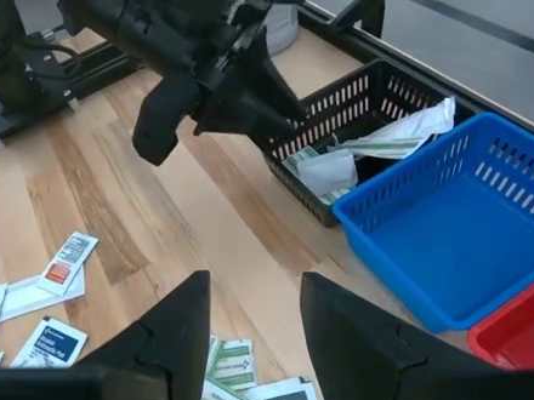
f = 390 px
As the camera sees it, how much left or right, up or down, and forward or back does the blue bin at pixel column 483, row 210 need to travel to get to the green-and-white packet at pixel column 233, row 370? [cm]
Left: 20.2 centimeters, down: 11.6 centimeters, back: 3.1 centimeters
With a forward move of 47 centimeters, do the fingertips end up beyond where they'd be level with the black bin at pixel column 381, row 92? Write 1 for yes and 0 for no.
1
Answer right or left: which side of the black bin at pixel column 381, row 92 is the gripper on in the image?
Left
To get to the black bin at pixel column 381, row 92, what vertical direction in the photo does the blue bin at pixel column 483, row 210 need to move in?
Up
